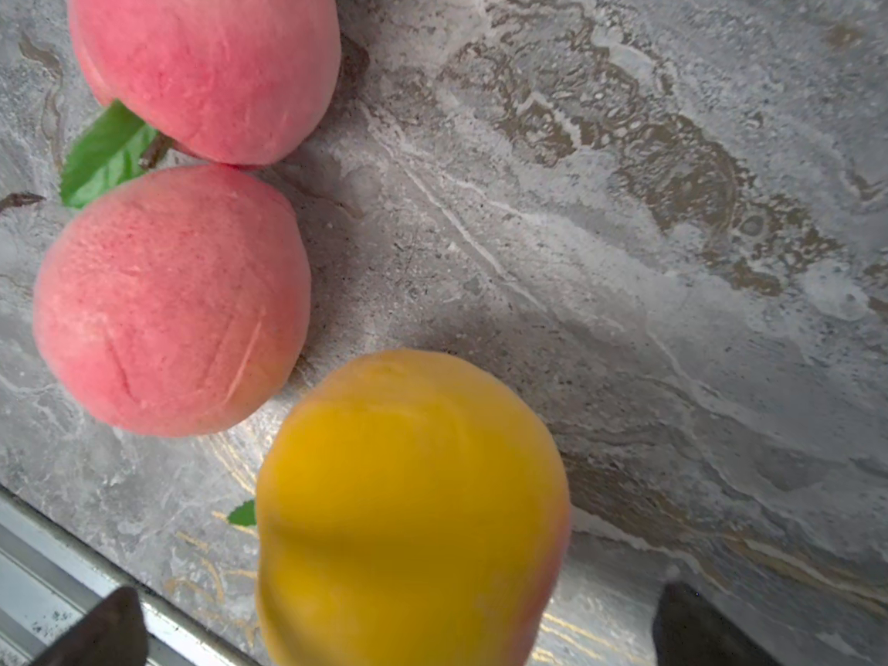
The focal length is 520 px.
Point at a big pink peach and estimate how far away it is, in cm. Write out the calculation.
Position in the image: (205, 32)
Edges: (69, 15), (336, 15)
Size in pixels = 336 - 69 = 267 px
Physical size ≈ 6.6 cm
Distance = focal length * physical size / size in pixels = 520 * 6.6 / 267 = 12.9 cm
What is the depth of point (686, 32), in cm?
15.4
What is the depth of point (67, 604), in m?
0.21
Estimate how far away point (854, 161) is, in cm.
14.1
